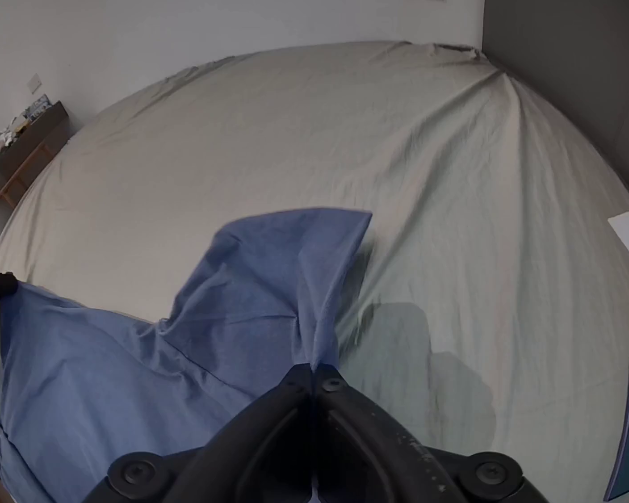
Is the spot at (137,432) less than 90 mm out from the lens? No
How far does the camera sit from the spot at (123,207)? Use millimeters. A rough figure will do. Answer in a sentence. The camera's distance to the spot at (123,207) comes out to 330 mm.
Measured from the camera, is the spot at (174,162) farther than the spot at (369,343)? Yes
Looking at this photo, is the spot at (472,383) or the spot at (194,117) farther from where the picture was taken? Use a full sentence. Out of the spot at (472,383) and the spot at (194,117), the one further from the camera is the spot at (194,117).
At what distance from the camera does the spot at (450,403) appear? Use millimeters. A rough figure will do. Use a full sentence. In this image, the depth of the spot at (450,403) is roughly 145 mm.
